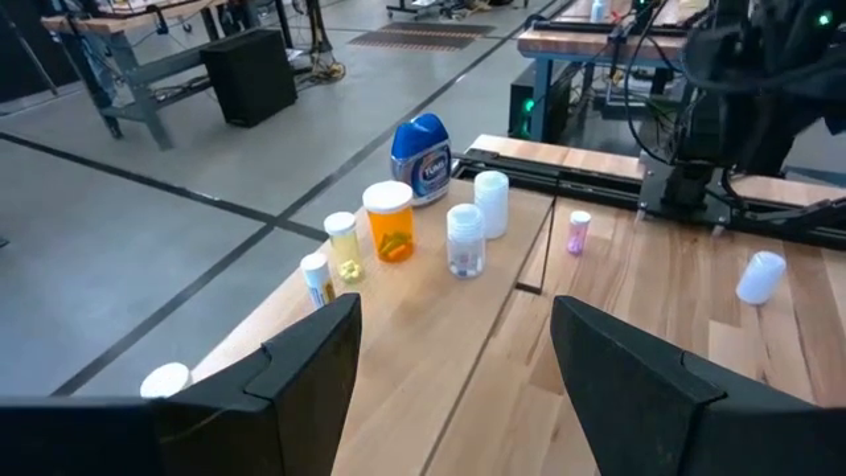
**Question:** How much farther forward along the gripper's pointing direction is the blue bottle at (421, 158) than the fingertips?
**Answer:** approx. 13.9 in

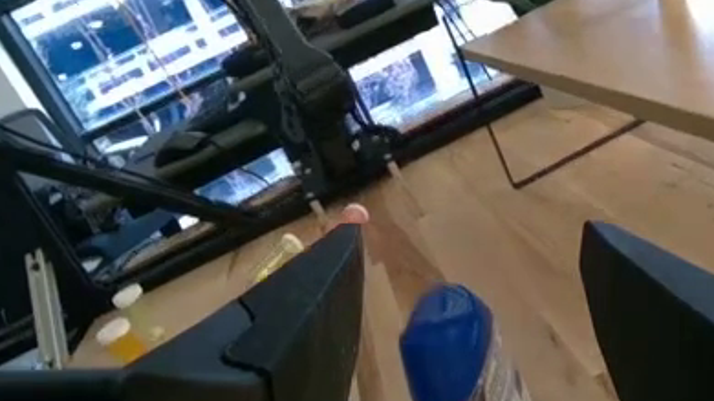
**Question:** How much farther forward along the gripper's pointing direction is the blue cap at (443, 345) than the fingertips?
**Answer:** approx. 4.6 in

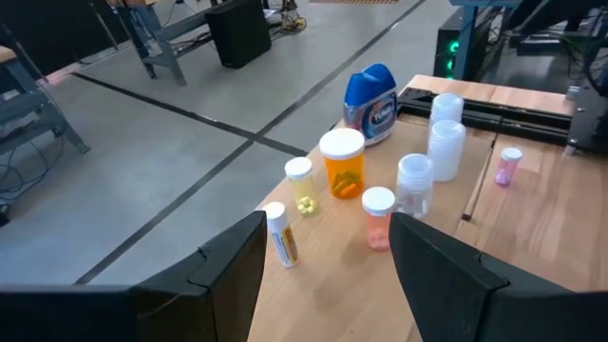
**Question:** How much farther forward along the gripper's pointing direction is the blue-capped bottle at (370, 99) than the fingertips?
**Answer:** approx. 10.5 in

